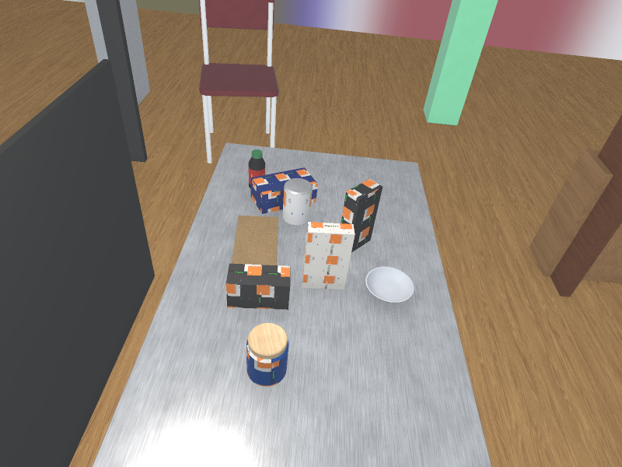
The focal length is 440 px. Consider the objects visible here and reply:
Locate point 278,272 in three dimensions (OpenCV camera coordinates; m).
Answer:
(-0.070, 0.083, 0.952)

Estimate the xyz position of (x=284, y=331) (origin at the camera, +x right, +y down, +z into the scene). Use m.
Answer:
(-0.049, 0.179, 0.803)

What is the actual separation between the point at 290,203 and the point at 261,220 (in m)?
0.09

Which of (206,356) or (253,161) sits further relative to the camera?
(253,161)

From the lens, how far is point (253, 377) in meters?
0.82

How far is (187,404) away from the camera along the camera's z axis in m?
0.79

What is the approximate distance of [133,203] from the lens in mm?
1639

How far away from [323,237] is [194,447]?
1.485ft

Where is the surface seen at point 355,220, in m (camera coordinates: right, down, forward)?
(0.107, -0.031, 1.055)

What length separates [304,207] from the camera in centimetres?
115.7

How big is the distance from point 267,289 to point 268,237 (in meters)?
0.21

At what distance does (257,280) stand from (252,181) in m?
0.39

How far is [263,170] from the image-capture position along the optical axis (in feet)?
4.17

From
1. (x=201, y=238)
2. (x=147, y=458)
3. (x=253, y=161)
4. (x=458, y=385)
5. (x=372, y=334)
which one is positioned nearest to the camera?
(x=147, y=458)

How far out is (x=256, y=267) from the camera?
3.140 ft

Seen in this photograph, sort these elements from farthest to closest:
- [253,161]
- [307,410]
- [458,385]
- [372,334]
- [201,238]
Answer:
[253,161] > [201,238] > [372,334] > [458,385] > [307,410]

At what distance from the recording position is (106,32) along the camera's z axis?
2.16 metres

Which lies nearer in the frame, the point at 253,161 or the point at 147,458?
the point at 147,458

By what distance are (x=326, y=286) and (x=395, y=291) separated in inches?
6.46

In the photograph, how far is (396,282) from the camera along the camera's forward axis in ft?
3.48

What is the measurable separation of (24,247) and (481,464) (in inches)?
41.71

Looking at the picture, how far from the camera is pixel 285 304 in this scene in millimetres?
962
